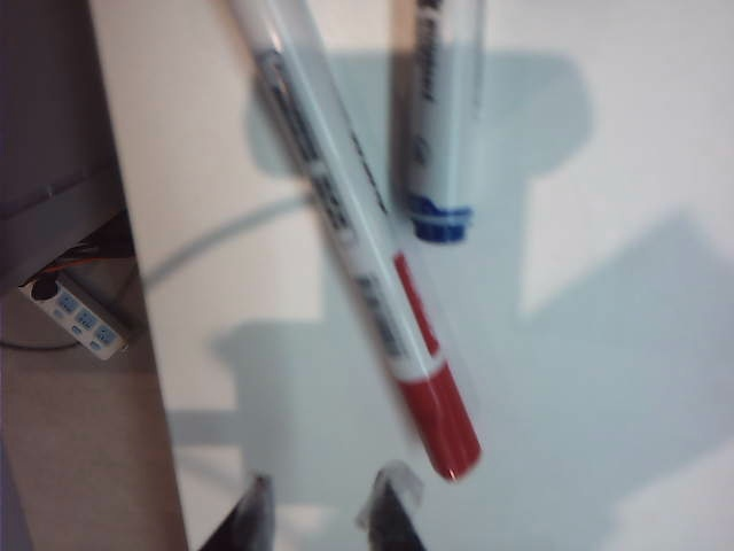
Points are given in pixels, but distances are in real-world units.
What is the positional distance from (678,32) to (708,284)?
0.217 feet

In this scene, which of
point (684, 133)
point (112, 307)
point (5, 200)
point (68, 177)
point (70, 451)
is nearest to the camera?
point (684, 133)

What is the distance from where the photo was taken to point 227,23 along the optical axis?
12.4 centimetres

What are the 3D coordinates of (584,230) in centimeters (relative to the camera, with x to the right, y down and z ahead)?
(5.6, -1.2, 13.9)

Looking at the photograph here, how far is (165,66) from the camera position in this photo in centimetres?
12.7

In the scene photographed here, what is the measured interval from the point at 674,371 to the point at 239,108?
0.464 ft

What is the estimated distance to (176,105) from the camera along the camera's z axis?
0.428 feet

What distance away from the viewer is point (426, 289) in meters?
0.145

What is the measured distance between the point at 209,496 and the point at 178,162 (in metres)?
0.107

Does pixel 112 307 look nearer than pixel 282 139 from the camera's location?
No

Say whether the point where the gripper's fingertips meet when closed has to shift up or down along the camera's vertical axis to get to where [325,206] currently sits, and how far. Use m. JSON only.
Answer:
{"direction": "up", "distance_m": 0.054}

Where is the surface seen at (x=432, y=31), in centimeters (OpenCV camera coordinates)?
(1.3, -5.2, 11.2)

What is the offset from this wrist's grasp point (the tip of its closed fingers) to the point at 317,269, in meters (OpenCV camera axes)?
(-0.007, -0.038, 0.048)

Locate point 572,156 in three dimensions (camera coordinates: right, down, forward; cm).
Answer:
(5.1, -3.0, 13.3)

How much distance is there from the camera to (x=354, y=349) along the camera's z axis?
152 millimetres

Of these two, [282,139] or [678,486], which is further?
[678,486]

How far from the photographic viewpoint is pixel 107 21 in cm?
12.4

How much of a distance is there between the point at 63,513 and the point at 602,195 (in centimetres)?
128.4

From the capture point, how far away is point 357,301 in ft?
0.483

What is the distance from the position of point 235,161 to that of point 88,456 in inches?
43.30

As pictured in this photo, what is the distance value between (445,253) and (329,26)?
63 millimetres

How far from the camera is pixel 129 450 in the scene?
1.011 metres

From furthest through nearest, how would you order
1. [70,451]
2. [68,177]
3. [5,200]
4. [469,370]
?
[70,451] → [68,177] → [5,200] → [469,370]

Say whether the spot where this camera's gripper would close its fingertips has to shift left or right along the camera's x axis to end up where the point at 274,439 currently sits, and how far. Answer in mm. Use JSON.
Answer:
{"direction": "left", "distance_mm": 22}

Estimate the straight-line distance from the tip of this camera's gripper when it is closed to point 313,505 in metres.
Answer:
0.085

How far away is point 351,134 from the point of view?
0.128m

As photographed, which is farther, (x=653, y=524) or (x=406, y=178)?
(x=653, y=524)
